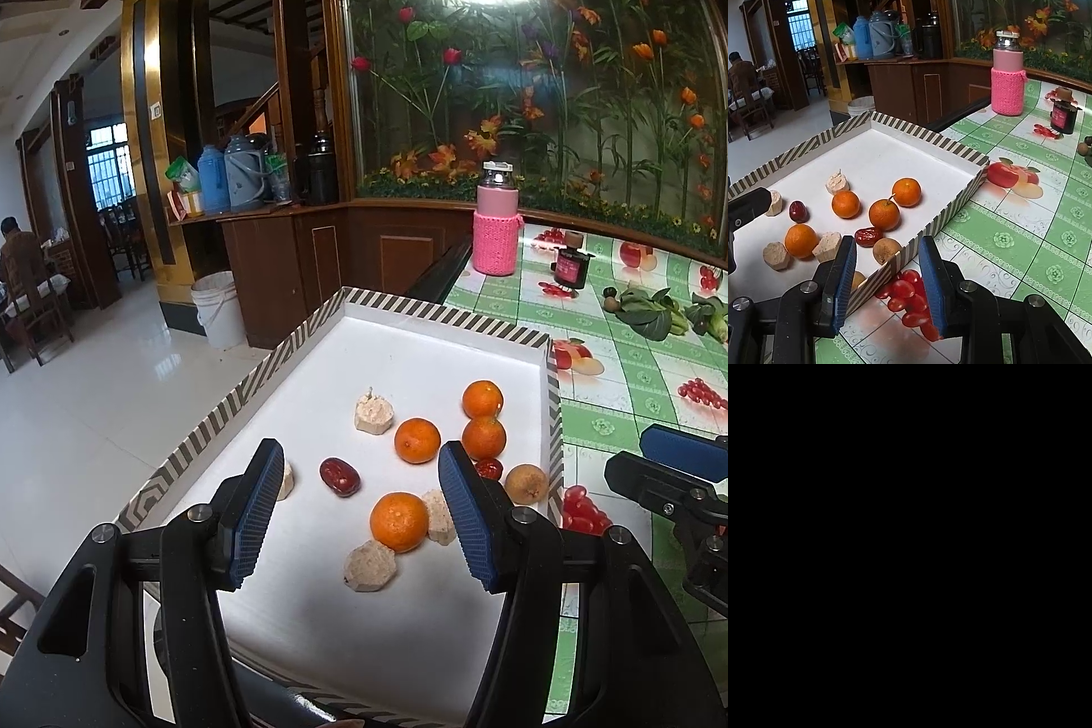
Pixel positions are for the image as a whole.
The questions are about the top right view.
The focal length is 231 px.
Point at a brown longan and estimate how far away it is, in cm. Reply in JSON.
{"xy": [884, 250], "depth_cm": 19.4}
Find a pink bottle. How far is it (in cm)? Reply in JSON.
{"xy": [1007, 84], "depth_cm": 39.6}
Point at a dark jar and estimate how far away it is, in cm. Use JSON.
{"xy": [1063, 114], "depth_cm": 33.9}
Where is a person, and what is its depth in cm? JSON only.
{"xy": [742, 76], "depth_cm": 241.6}
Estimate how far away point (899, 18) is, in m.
1.38
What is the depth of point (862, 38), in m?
1.47
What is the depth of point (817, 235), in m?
0.24
